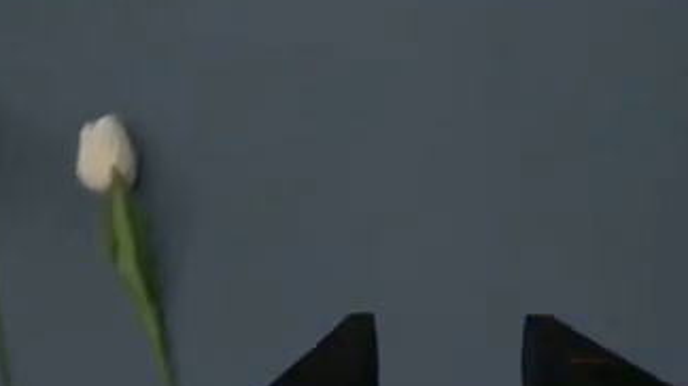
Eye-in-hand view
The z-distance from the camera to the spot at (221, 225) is 15 in.
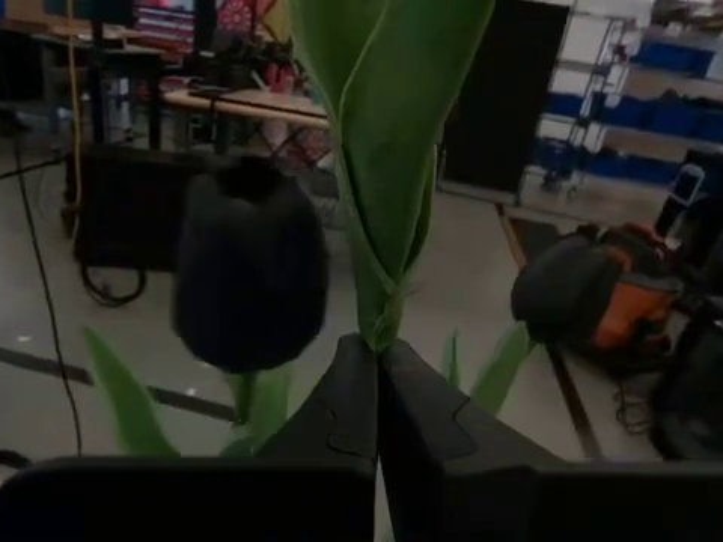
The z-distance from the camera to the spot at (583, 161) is 195 in.
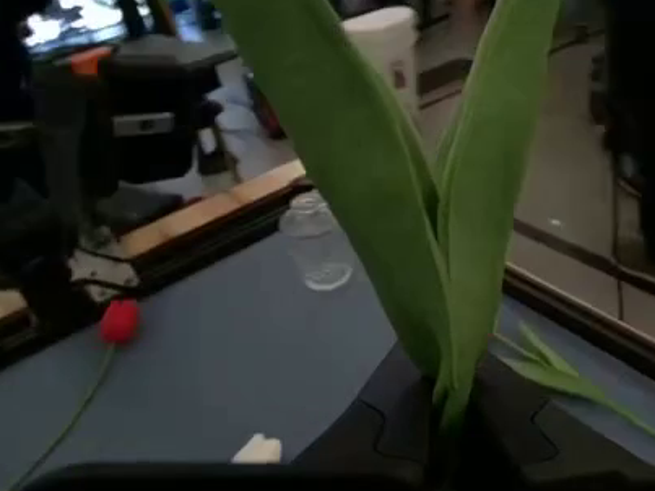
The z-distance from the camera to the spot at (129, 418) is 19 in.
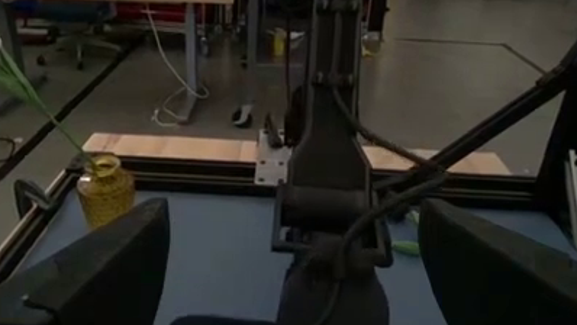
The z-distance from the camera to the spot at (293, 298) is 10 in.
